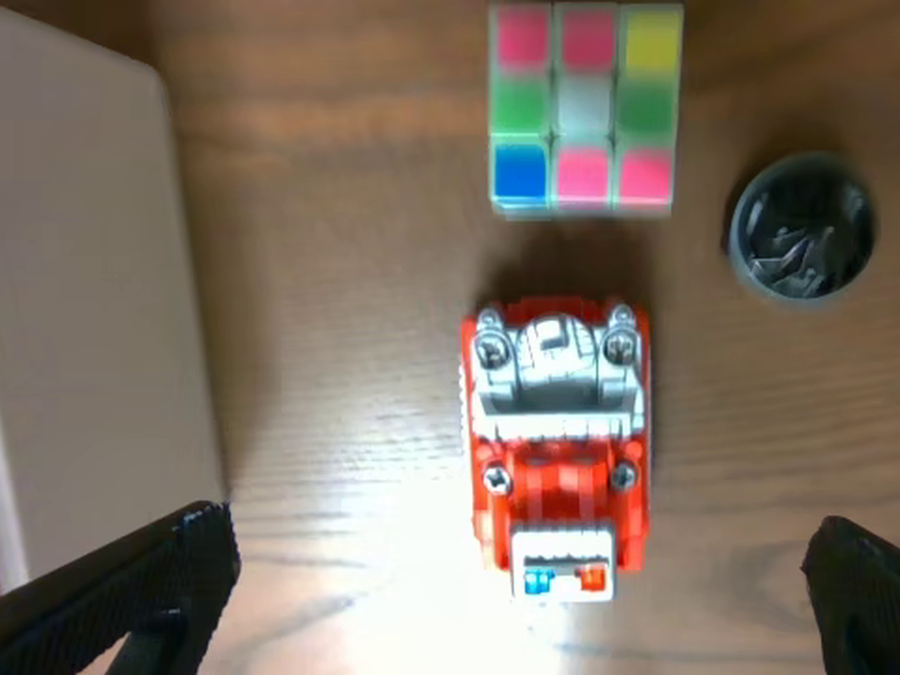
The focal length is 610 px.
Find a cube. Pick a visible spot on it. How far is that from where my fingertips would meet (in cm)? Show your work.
Where the fingertips would meet: at (514, 558), depth ≈ 9.5 cm
Cube: at (582, 90), depth ≈ 17.5 cm
Ahead = object depth - fingertip depth = 17.5 - 9.5 = 8.0 cm
Right of the fingertips ≈ 1.9 cm
Down from the fingertips ≈ -10.5 cm
Distance = sqrt(ahead^2 + right^2 + down^2) = sqrt(8.0^2 + 1.9^2 + (-10.5)^2) = 13.3 cm
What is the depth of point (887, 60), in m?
0.221
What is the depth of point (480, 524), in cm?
20.3
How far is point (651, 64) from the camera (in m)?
0.173
